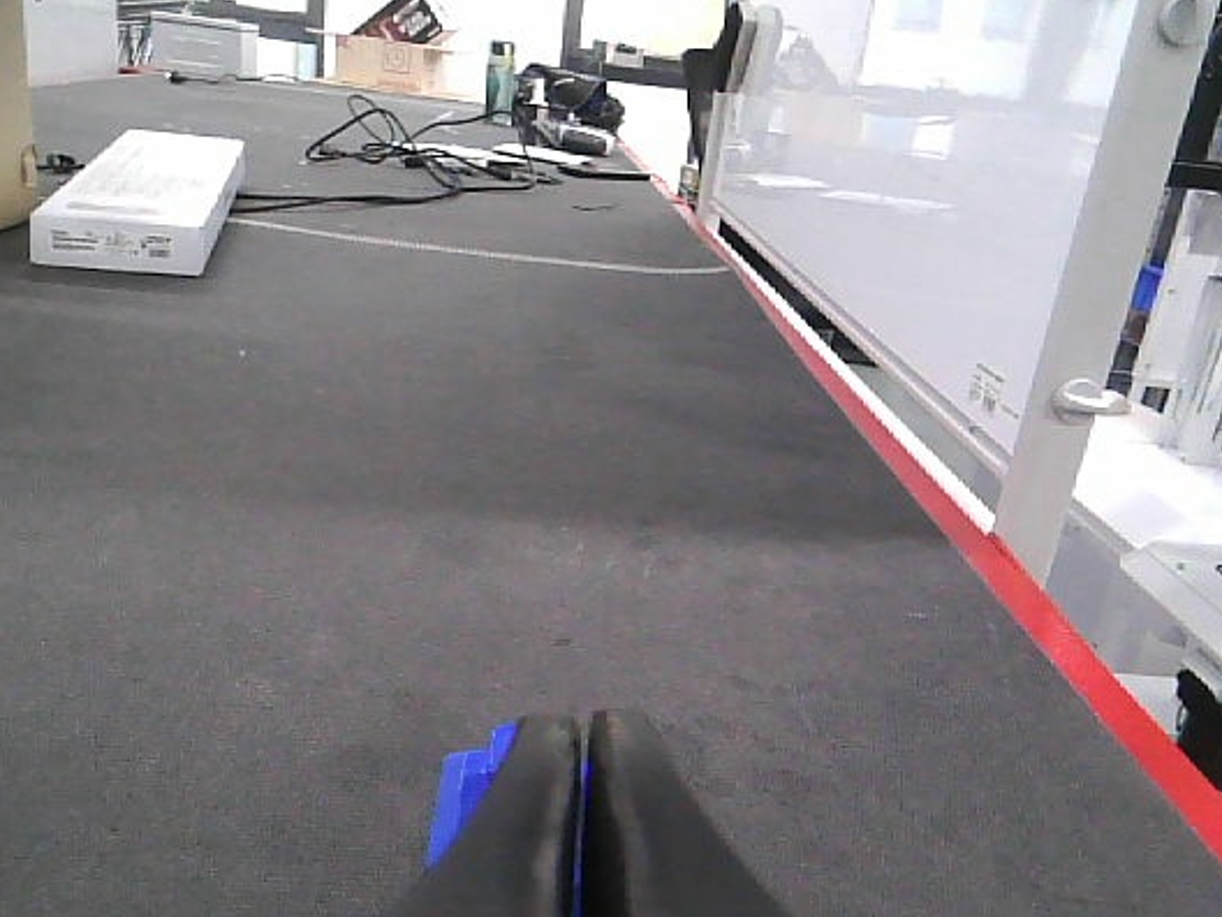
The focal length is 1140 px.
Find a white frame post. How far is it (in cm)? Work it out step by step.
Position in the image: (1095, 274)
Edge pixels: (1063, 271), (1132, 291)
Apparent size = sqrt((1132 - 1063)^2 + (291 - 271)^2) = 72 px
Real size: about 3.8 cm
Distance = focal length * real size / apparent size = 1140 * 3.8 / 72 = 60.2 cm
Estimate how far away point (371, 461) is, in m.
0.678
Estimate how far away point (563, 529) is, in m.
0.621
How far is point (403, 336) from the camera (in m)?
0.939
